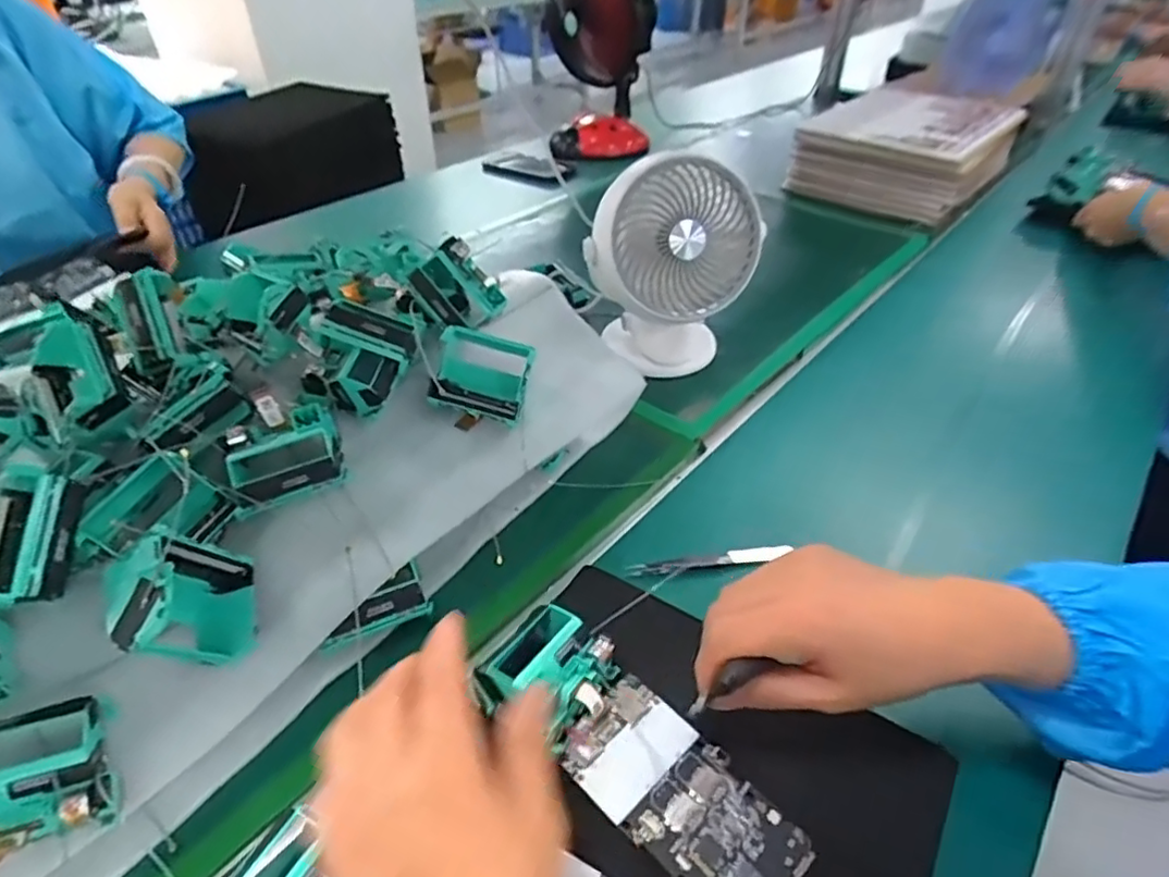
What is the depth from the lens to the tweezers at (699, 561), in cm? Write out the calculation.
Edge pixels: (626, 570), (791, 551)
Physical size across the view ~ 12.1 cm
Apparent size = sqrt((791 - 626)**2 + (570 - 551)**2) = 166 px
Focal length ~ 660 px
Distance = focal length * physical size / apparent size = 660 * 12.1 / 166 = 48.1 cm
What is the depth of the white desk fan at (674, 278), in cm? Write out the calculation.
Edge pixels: (677, 150), (676, 378)
Physical size across the view ~ 21.0 cm
Apparent size = sqrt((677 - 676)**2 + (378 - 150)**2) = 228 px
Distance = focal length * physical size / apparent size = 660 * 21.0 / 228 = 60.8 cm
